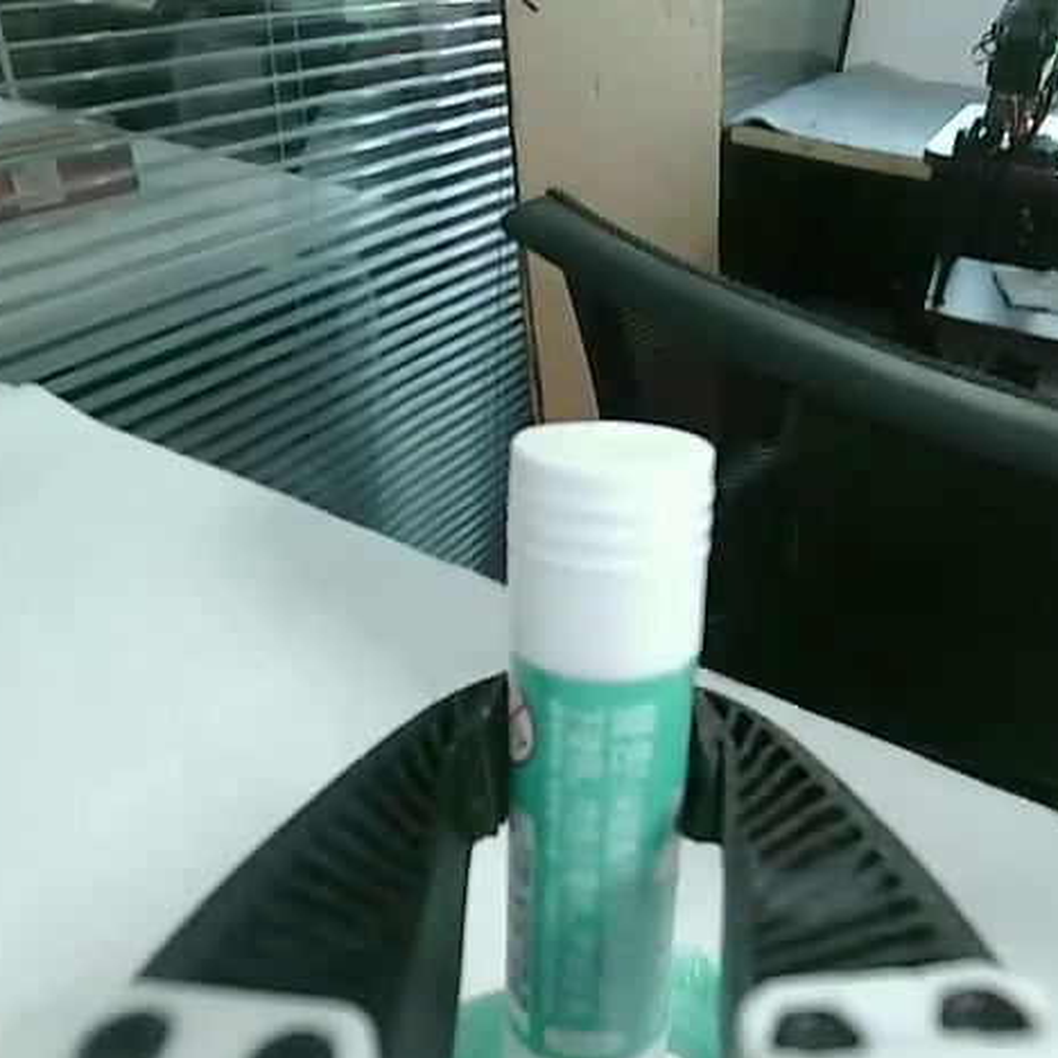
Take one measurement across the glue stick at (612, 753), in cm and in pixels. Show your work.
Physical size ≈ 2.1 cm
Edge pixels: (512, 753), (687, 754)
Size in the image = √((687 − 512)² + (754 − 753)²) = 175 px
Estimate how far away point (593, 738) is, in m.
0.12
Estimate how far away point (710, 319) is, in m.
0.39
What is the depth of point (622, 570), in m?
0.11
